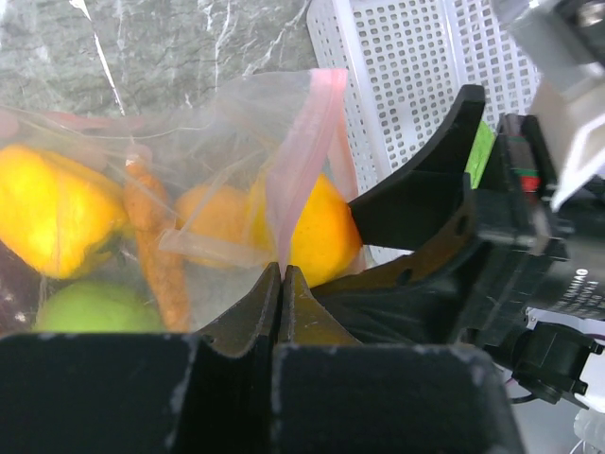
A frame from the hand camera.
<question>Estimate the camera's range to the spot at pixel column 501, row 217. Measure in cm. Round it. Format: JSON</question>
<answer>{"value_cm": 11}</answer>
<question>How far away does the spot at pixel column 437, row 212 sit from the point where this was shot, in cm? Round it. Format: JSON</question>
<answer>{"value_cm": 20}</answer>
<question>distance from camera to the spot at pixel column 445, row 258, in cm? Round it. Format: JSON</question>
<answer>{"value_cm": 12}</answer>
<question>What depth does the camera see the spot at pixel column 317, row 298 at, in cm? Round it. Format: JSON</question>
<answer>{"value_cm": 18}</answer>
<question>I want to know how far the spot at pixel column 469, row 205 is from the camera. Measure in cm. Round it. Format: JSON</question>
<answer>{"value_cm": 12}</answer>
